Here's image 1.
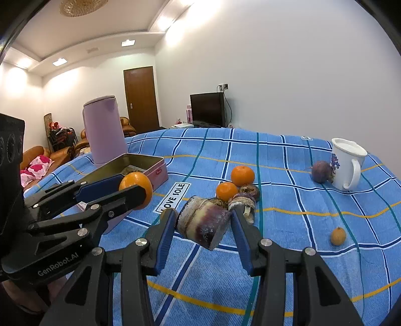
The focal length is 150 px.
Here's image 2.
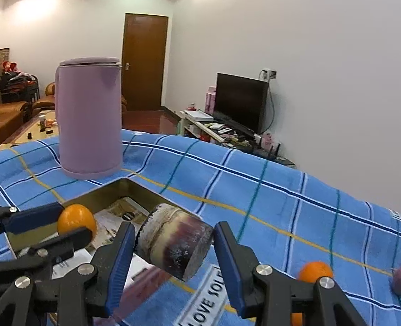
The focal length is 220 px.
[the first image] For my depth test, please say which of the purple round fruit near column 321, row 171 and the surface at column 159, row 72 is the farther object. surface at column 159, row 72
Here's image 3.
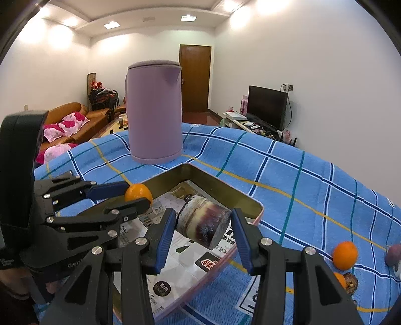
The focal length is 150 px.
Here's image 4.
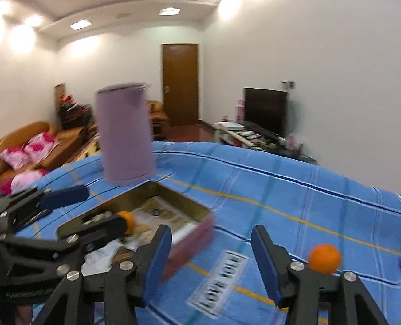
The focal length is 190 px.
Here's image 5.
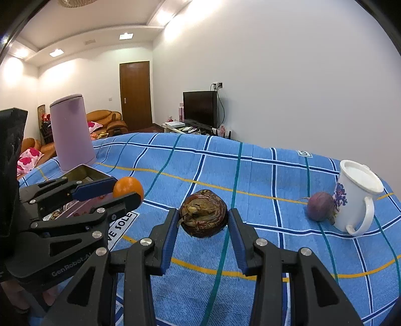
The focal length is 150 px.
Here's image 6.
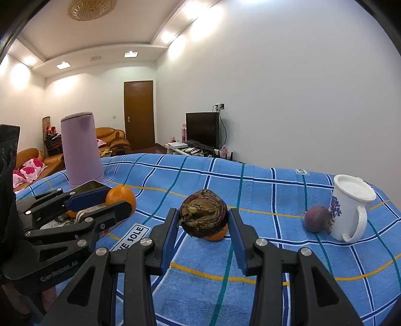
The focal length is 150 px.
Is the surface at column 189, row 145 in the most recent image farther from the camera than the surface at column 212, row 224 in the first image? yes
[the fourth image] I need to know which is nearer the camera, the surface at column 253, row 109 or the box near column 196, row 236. box near column 196, row 236
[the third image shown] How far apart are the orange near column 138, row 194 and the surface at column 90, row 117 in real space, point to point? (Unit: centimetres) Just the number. 336.9
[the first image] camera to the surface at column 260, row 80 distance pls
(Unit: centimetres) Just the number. 125.2
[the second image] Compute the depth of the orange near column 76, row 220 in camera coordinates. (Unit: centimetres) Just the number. 14.9
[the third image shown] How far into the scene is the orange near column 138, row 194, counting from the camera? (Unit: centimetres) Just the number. 16.2
